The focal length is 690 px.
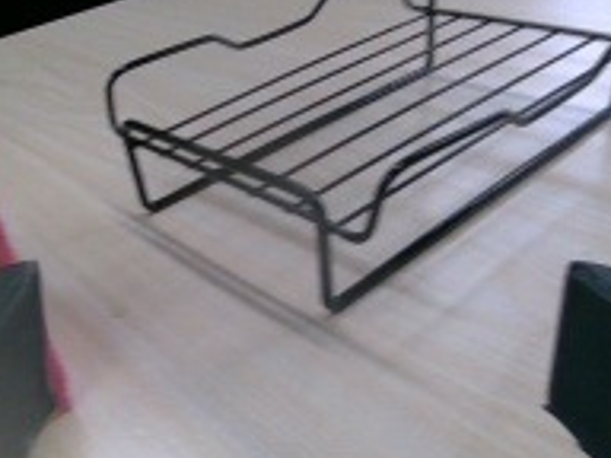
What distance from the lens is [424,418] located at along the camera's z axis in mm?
190

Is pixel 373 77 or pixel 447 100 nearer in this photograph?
pixel 447 100

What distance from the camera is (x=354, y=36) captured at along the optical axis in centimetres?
46.8

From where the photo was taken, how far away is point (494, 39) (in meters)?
0.429

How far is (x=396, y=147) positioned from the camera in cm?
31.3

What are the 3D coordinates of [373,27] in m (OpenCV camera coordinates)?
(0.045, -0.137, 0.481)

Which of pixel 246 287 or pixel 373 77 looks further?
pixel 373 77

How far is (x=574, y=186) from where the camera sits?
11.24 inches

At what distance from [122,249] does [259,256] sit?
5.6 cm

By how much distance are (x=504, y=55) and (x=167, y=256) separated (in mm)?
246

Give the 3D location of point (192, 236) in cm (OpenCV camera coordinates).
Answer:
(-4.6, 0.3, 27.5)

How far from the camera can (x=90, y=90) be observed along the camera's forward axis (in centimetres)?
42.9

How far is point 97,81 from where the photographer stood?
444 mm

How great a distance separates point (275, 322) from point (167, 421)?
5.1cm

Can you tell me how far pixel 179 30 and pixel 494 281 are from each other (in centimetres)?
36.6

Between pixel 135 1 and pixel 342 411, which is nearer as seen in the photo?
pixel 342 411

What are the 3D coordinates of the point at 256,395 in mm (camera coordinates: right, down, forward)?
(-15, 49, 199)

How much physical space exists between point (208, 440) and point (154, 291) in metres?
0.075

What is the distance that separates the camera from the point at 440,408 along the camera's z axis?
192 mm

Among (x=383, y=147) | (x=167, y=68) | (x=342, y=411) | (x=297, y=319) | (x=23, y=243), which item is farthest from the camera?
(x=167, y=68)

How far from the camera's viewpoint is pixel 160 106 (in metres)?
0.393

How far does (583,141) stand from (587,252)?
87mm

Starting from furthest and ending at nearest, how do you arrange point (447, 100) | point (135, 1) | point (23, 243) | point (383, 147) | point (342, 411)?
point (135, 1) → point (447, 100) → point (383, 147) → point (23, 243) → point (342, 411)
